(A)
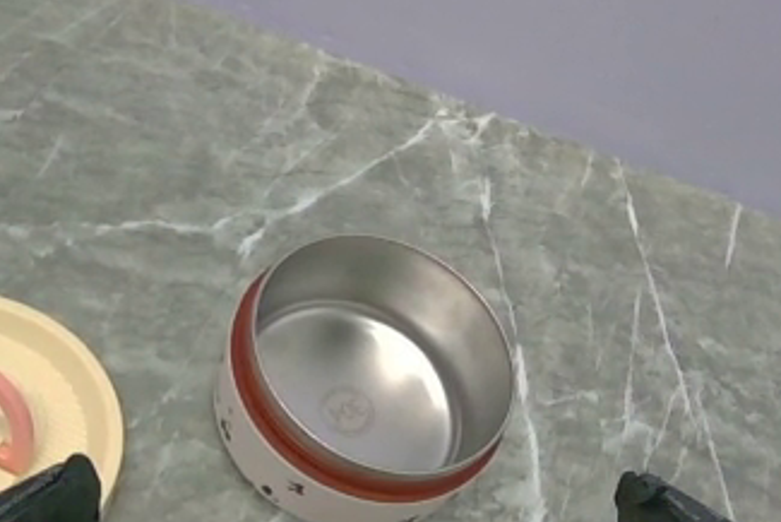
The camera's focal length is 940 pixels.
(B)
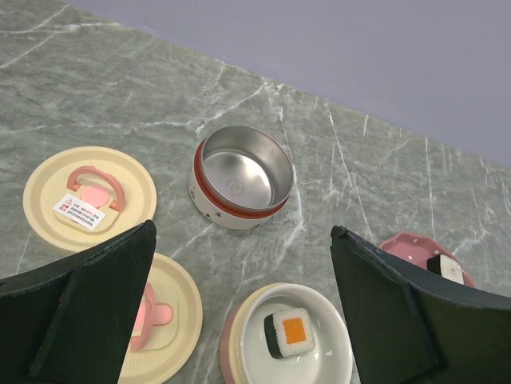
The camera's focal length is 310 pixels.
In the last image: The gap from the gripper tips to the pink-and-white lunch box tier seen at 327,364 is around 22.6 centimeters.
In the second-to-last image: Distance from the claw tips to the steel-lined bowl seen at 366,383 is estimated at 26.2 centimeters.
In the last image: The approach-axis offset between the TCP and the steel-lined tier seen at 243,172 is 19.1 centimeters.
